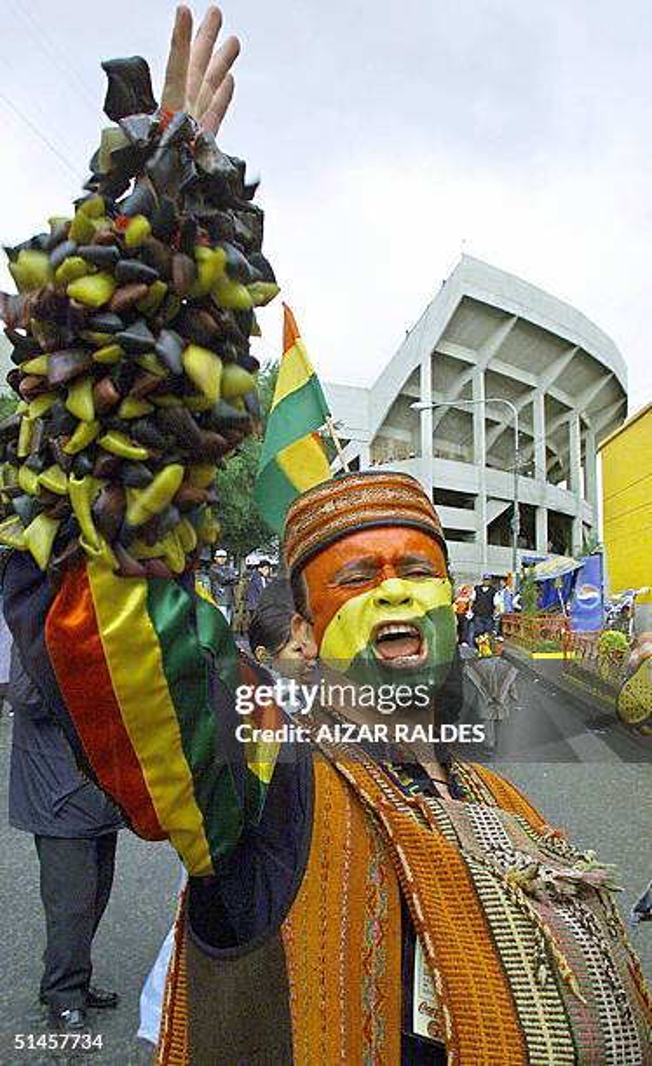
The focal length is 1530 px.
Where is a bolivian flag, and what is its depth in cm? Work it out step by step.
Position in the image: (292, 432)
Edges: (279, 535), (288, 307)
Span in pixels = sqrt((288 - 279)**2 + (535 - 307)**2) = 228 px
Real span ~ 57.7 cm
Depth = focal length * real span / span in pixels = 1530 * 57.7 / 228 = 387.2 cm
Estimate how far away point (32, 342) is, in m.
2.693
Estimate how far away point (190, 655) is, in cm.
275.6
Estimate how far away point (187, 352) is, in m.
2.648
